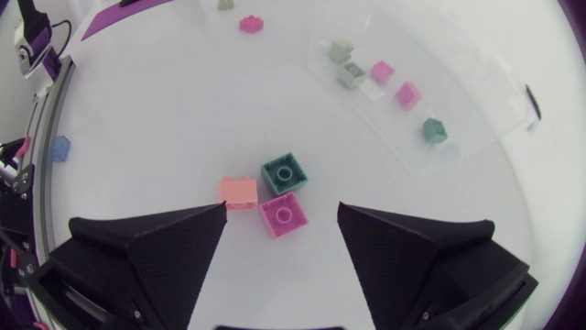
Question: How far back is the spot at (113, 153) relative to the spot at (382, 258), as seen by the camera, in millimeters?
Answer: Something like 123 mm.

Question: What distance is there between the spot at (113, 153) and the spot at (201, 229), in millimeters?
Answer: Close to 206 mm.

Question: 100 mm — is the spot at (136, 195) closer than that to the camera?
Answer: no

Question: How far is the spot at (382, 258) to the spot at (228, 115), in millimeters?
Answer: Somewhere around 215 mm.

